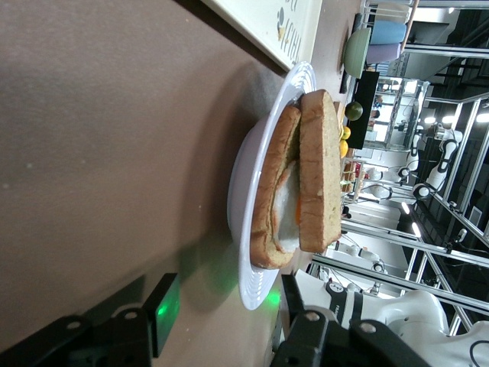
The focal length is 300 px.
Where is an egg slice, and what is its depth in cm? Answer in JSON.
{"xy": [284, 223], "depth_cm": 26.2}
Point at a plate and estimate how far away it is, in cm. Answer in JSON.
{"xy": [257, 280], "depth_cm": 26.1}
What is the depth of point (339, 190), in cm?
29.0
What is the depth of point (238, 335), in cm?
35.8
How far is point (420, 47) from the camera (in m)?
1.636
